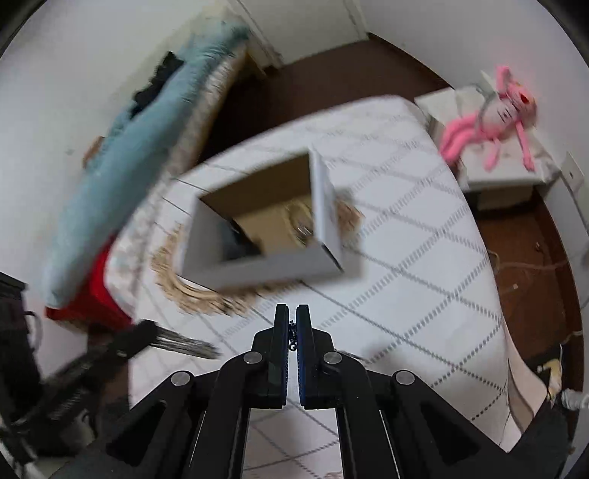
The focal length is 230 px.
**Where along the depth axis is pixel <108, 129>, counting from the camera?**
Roughly 140.0 cm.

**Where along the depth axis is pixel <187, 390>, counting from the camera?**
Roughly 5.7 cm.

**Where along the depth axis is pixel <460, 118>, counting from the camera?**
Roughly 50.6 cm.

